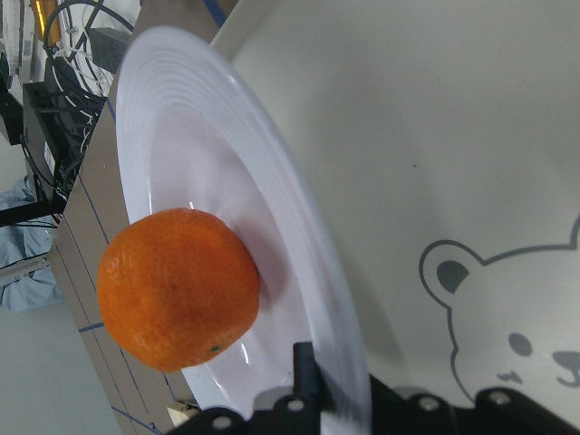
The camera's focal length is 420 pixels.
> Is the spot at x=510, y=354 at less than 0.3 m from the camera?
Yep
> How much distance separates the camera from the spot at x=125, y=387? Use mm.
913 mm
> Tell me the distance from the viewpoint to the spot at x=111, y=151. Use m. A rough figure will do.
0.49 m
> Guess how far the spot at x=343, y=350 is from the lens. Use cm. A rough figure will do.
12 cm
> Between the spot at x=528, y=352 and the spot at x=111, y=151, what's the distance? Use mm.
462 mm
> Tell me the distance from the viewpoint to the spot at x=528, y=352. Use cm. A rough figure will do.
17 cm
